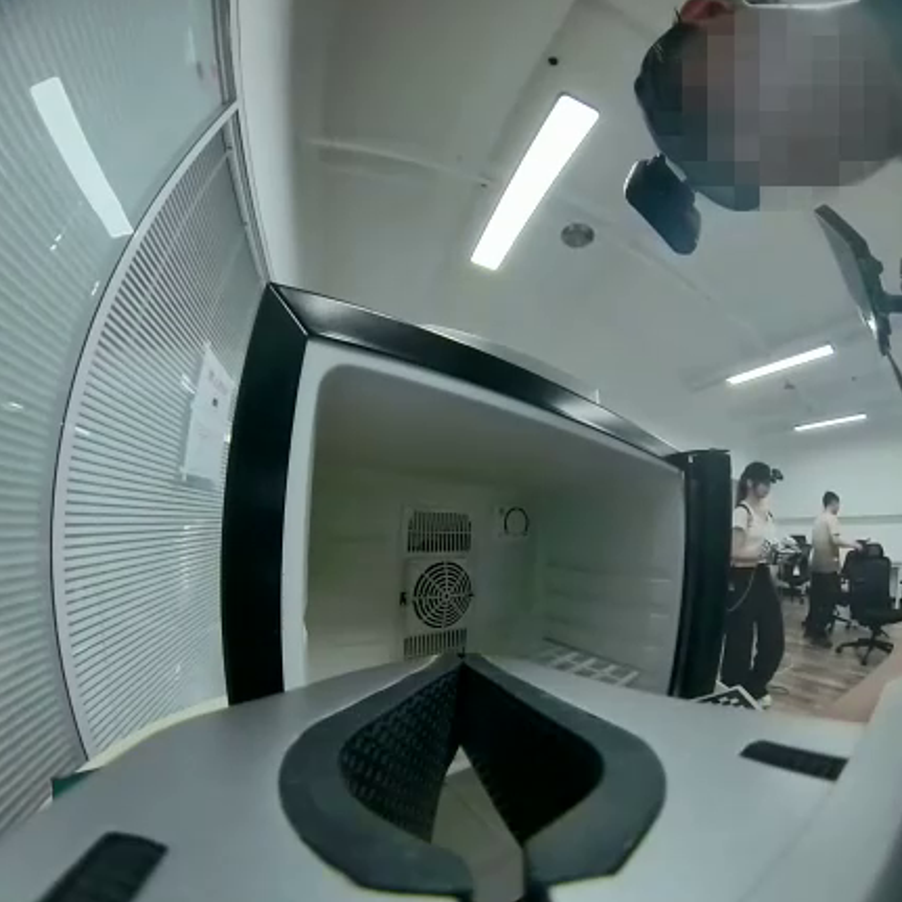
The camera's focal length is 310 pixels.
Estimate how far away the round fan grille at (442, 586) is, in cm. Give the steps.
Physical span: about 8.4 cm
Edges: (442, 561), (442, 628)
Apparent span = 628 - 561 = 67 px
Distance = focal length * physical span / apparent span = 310 * 8.4 / 67 = 38.9 cm
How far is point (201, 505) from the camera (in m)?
0.998
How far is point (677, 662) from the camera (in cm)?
30.3
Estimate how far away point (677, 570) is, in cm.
30.6
